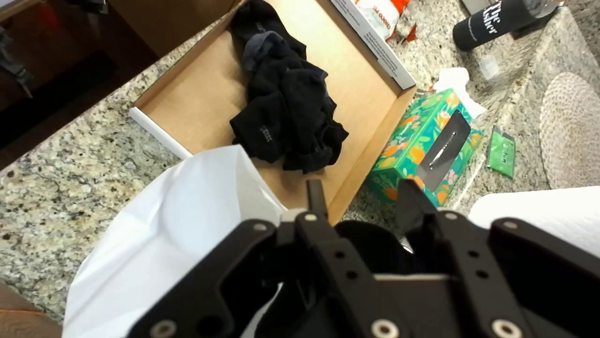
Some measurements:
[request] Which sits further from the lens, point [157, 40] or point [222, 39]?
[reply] point [157, 40]
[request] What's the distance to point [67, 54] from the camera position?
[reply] about 111 centimeters
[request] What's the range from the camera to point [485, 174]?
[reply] about 62 centimeters
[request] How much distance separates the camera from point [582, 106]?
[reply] about 83 centimeters
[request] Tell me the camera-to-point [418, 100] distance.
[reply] about 70 centimeters
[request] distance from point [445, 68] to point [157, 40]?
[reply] about 90 centimeters
